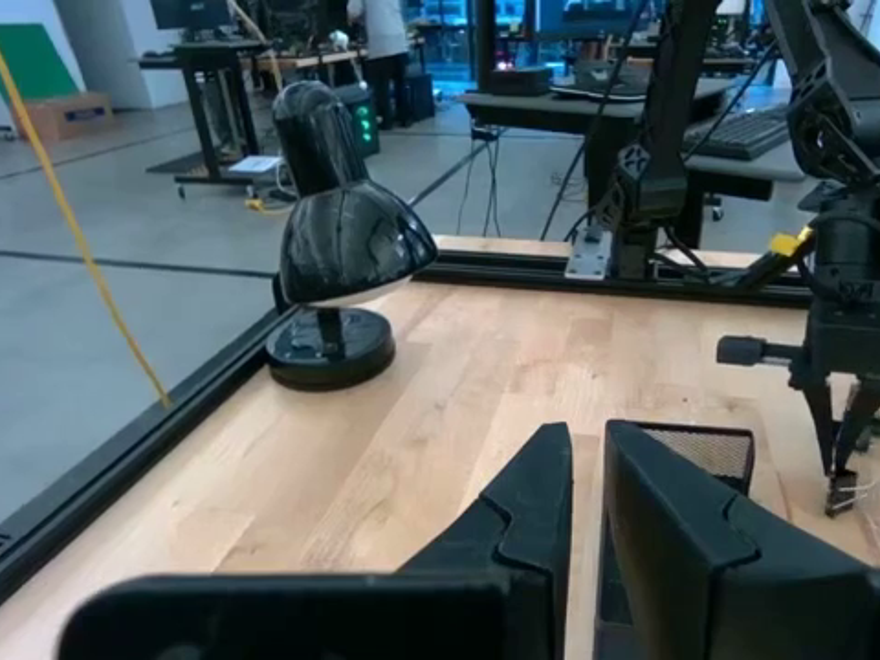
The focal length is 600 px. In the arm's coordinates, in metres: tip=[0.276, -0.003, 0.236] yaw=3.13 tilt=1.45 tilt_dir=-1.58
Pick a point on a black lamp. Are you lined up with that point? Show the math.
Black lamp: pixel (332, 248)
Where the gripper would land if it went straight down: below the picture
Gap right in the picture ≈ -0.157 m
Gap up in the picture ≈ 0.339 m
Picture right, in the arm's axes = (cos(yaw), sin(yaw)) = (cos(3.13), sin(3.13)) = (-1.000, 0.012)
Picture up, in the arm's axes = (-sin(yaw), cos(yaw)) = (-0.012, -1.000)
Move = gap right × picture right + gap up × picture up = -0.157 × (-1.000, 0.012) + 0.339 × (-0.012, -1.000) = (0.153, -0.341) m
Goal = tip + move = (0.276, -0.003) + (0.153, -0.341) = (0.429, -0.344) m
Distance to move = √(0.153² + (-0.341)²) = 0.374 m
Lined up (within 0.02 m)? 0.374 ≥ 0.02, so no
